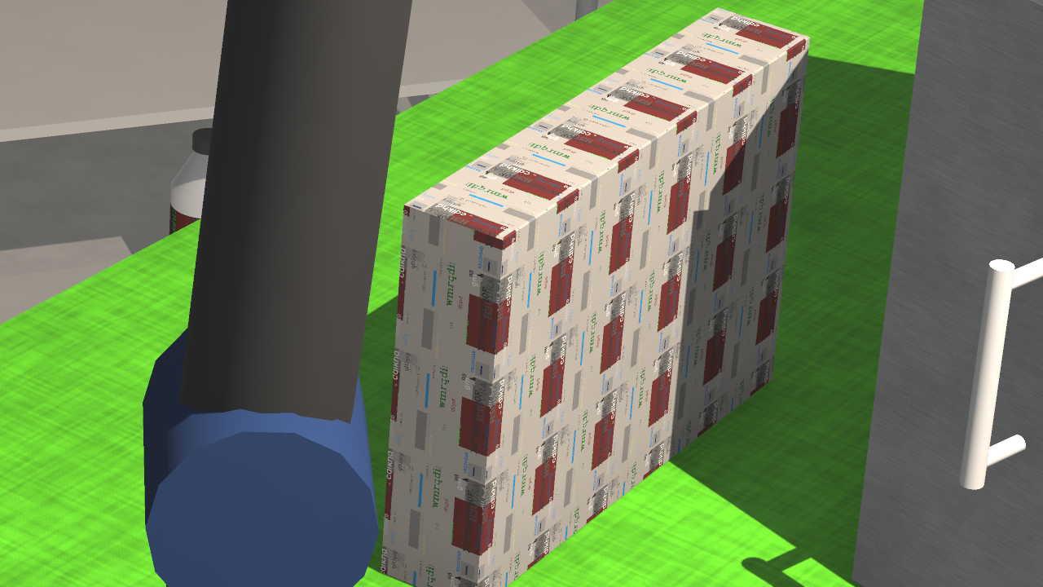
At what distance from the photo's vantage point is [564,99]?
2420 millimetres

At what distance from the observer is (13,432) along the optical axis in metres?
2.045

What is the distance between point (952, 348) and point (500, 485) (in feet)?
0.705

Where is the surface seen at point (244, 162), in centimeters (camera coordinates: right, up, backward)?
(-10.7, 5.1, -162.1)

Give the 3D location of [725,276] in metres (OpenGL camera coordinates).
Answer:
(0.100, 0.008, -2.054)

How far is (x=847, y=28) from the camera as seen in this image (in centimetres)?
253.4

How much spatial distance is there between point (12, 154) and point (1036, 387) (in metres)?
2.454

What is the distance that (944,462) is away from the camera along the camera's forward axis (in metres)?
1.905

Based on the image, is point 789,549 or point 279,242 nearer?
point 279,242

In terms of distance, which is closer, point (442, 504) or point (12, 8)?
point (442, 504)

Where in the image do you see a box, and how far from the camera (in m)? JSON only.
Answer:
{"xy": [589, 301], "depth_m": 1.933}

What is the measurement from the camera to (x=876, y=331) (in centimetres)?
219.8

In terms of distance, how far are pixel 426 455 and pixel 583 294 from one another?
10.3 cm

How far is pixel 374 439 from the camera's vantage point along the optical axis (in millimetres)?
2064

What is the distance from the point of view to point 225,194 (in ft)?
5.357

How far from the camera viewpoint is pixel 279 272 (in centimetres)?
163.4

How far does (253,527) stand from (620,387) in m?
0.358

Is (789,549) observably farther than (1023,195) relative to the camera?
Yes
